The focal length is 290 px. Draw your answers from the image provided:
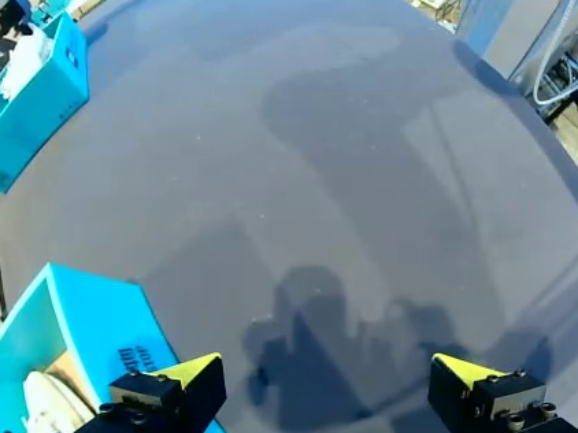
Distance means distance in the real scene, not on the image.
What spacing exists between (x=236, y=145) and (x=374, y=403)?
0.34 m

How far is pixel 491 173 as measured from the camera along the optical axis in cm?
30.8

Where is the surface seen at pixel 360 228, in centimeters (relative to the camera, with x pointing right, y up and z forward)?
(7.6, -1.2, 30.2)

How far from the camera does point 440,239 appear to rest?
0.29 metres

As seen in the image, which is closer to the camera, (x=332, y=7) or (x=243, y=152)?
(x=243, y=152)

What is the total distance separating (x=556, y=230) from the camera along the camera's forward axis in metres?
0.27

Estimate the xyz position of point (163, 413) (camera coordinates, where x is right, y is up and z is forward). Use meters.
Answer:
(-0.037, -0.052, 0.061)

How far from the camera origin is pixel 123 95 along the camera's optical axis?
0.42 metres

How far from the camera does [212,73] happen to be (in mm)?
407

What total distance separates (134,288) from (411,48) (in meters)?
0.53

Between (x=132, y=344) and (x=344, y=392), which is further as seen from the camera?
(x=344, y=392)

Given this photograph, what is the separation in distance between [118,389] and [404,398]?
0.910 ft

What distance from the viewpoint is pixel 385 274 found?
283 millimetres

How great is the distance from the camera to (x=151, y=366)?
22.4cm

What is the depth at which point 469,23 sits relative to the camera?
1.937 feet

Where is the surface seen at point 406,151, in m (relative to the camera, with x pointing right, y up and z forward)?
(0.140, 0.082, 0.327)

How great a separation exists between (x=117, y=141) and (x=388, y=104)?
401 millimetres

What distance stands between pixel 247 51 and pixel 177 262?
1.117 ft

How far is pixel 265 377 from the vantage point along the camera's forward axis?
261 mm

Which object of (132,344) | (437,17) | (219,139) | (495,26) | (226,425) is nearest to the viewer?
(132,344)

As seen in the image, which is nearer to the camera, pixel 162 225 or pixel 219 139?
pixel 162 225

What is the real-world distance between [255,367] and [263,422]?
0.06 meters

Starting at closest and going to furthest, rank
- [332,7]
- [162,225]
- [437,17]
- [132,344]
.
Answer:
[132,344]
[162,225]
[332,7]
[437,17]
